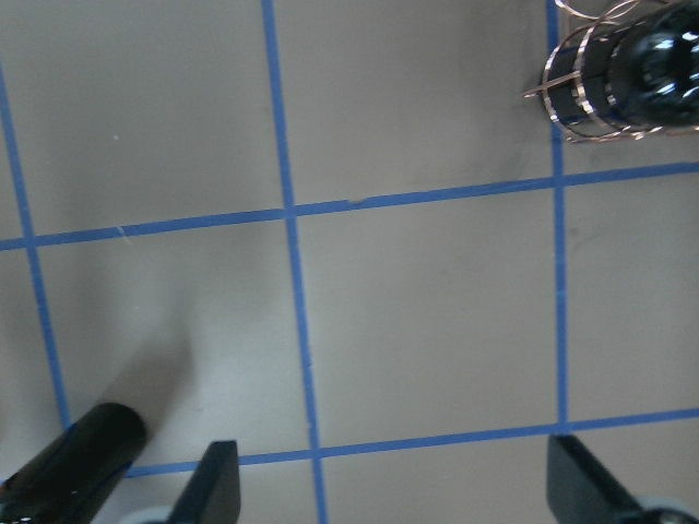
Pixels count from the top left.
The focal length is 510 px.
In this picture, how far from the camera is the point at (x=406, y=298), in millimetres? 478 mm.
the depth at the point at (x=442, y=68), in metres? About 0.442 m.
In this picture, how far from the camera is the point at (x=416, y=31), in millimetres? Its depth is about 436 mm.
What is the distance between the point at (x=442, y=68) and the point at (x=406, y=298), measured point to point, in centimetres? Roughly 20.8 cm.
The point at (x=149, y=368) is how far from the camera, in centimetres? Its depth is about 49.1 cm.
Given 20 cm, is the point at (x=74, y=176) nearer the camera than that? No.
